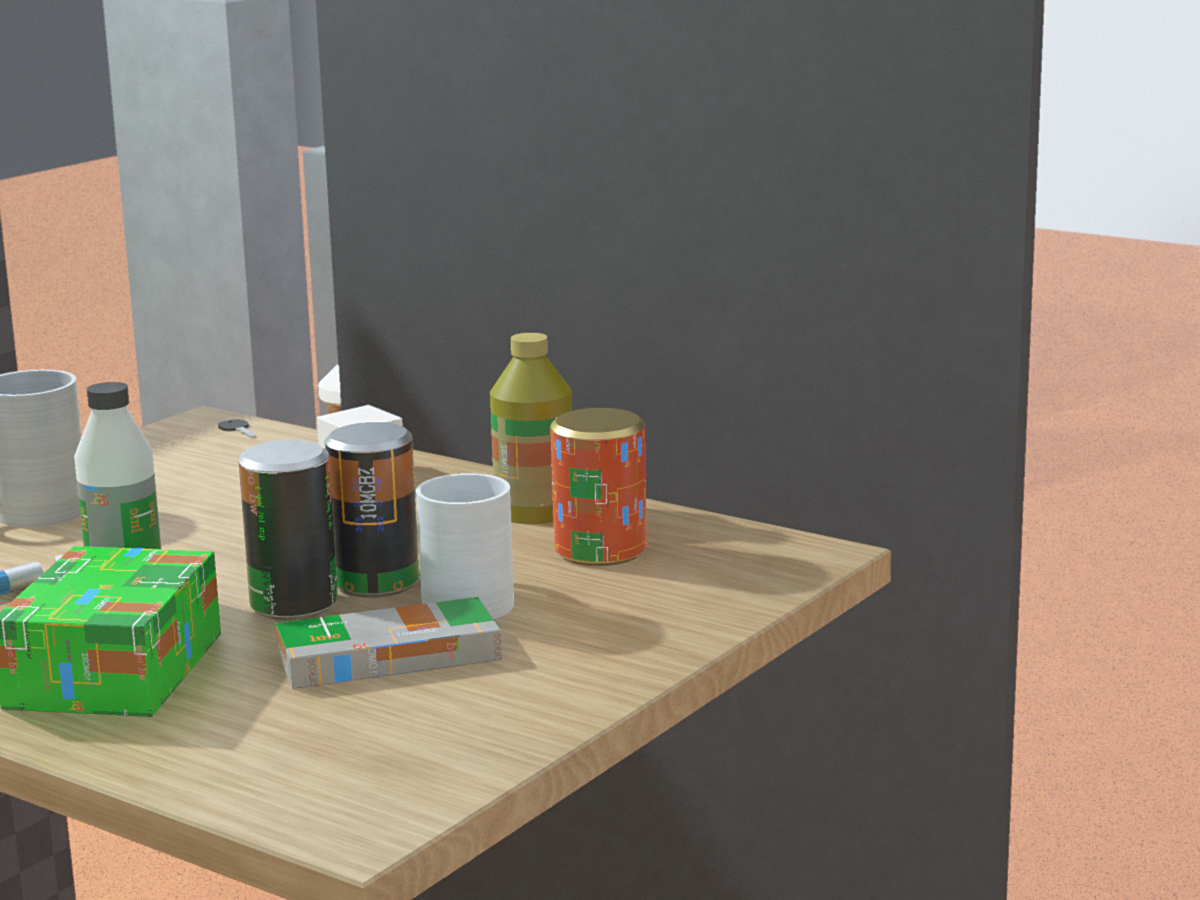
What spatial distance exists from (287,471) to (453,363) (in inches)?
26.25

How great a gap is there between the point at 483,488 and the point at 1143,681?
1.794m

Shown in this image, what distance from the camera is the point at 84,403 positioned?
4624 millimetres

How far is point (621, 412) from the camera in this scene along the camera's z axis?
1.685 metres

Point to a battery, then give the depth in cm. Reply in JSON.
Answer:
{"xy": [19, 577], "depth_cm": 163.8}

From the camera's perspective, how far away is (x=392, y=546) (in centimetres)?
160.5

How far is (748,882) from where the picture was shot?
214.8 centimetres

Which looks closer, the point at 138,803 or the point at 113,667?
the point at 138,803

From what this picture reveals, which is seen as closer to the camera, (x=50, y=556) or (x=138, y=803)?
(x=138, y=803)

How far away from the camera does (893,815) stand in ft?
6.633

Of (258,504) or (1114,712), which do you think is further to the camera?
(1114,712)

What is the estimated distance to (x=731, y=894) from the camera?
2.166 m

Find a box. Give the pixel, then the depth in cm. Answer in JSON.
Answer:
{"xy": [108, 631], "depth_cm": 140.6}

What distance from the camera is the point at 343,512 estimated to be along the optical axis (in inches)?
62.91

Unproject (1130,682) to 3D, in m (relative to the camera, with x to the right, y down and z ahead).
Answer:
(0.779, 0.342, 3.124)

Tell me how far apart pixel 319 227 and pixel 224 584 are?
1979 millimetres

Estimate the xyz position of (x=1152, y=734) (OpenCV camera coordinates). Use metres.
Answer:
(0.769, 0.396, 2.958)

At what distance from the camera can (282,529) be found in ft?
5.091

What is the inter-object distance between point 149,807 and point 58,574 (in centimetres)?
25.8
